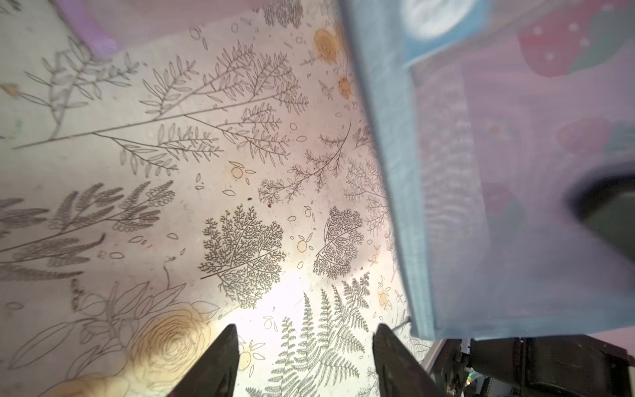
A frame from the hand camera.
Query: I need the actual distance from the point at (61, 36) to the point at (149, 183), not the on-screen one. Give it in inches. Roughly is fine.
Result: 3 in
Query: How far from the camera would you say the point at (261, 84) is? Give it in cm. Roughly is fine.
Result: 16 cm
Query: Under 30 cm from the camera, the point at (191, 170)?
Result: yep
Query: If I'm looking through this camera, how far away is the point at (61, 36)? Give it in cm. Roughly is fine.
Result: 10 cm
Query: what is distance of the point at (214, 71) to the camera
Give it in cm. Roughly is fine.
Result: 14 cm
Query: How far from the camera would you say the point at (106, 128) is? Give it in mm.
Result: 108 mm
